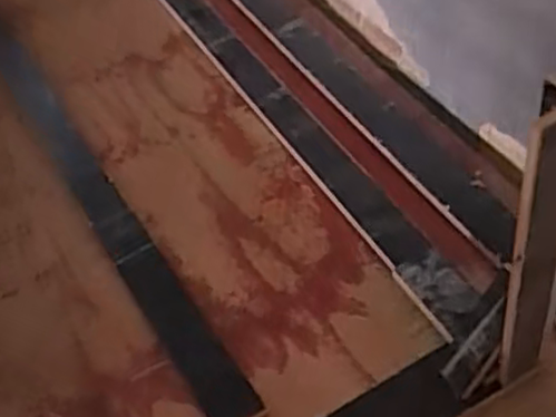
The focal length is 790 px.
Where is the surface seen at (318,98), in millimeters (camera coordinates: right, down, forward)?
(64, -175, 1255)

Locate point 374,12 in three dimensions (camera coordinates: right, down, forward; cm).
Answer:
(16.1, -32.6, 130.4)

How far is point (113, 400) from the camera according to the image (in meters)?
0.932

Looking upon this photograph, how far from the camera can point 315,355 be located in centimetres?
93.8

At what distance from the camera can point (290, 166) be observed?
1.151 metres

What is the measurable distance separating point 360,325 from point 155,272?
27.9cm

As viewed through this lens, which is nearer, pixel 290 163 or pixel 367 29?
pixel 290 163

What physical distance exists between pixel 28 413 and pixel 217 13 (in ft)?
2.517

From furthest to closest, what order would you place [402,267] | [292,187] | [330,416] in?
[292,187]
[402,267]
[330,416]

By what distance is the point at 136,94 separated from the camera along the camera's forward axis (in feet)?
4.217

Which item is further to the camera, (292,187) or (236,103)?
(236,103)

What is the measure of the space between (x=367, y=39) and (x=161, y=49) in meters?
0.352

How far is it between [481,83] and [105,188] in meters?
0.559

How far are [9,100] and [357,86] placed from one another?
0.572 meters

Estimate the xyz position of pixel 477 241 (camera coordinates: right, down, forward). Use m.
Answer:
(0.262, 0.043, 1.034)

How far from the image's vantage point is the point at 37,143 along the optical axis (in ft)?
4.092

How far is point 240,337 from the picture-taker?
3.179 feet

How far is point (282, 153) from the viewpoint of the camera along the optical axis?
116.5 cm

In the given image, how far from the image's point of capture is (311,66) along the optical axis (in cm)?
131.1

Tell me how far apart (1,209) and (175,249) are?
0.949 feet

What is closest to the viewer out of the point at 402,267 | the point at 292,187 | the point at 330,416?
the point at 330,416

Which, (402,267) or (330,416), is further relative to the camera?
(402,267)

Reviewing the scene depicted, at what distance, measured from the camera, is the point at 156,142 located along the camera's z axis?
120.7 centimetres
